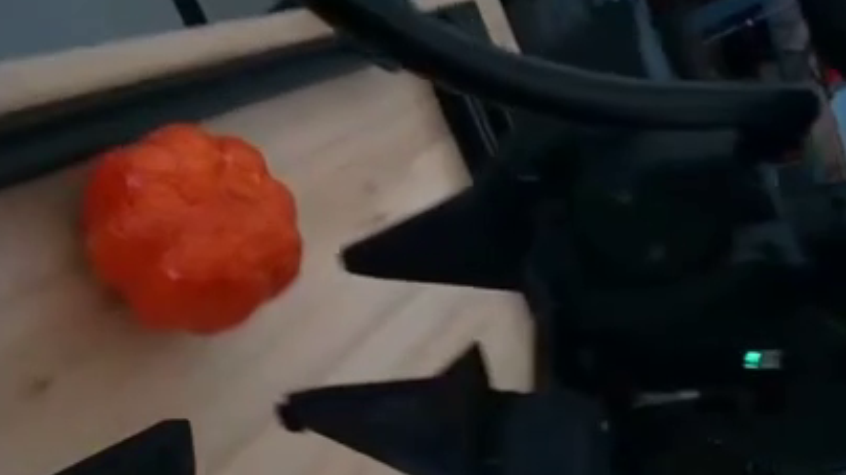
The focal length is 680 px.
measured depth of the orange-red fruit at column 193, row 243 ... 8.7 in.
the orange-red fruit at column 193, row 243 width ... 2.7 in.
